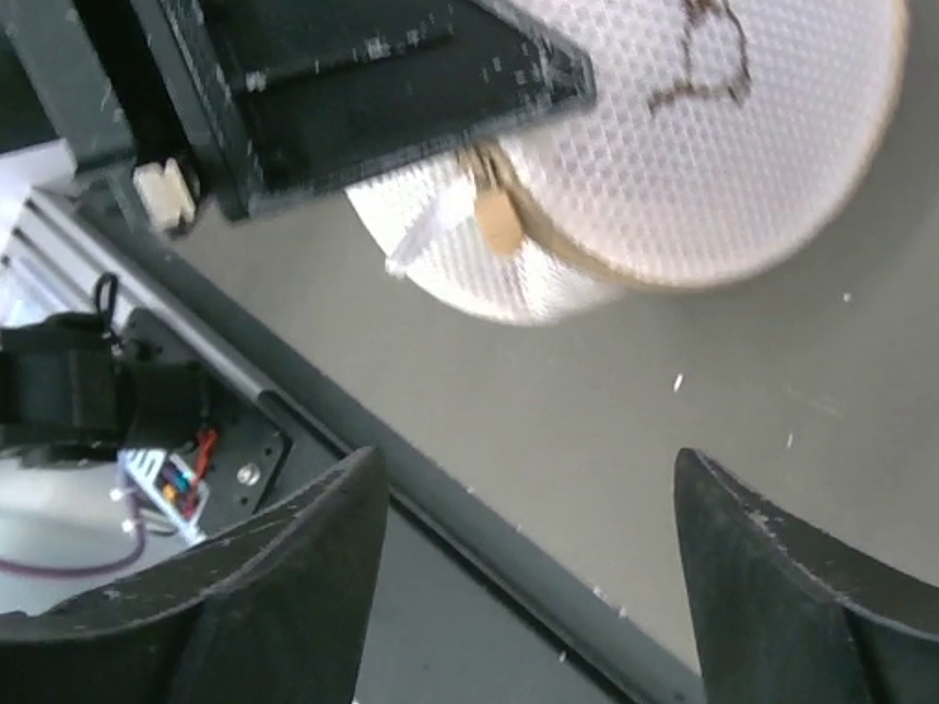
Horizontally, the whiter round pouch @ (743, 36) is offset from the gripper to the right.
In the gripper's forward direction, the gap from the tips to the whiter round pouch @ (743, 36) measures 4.3 inches.
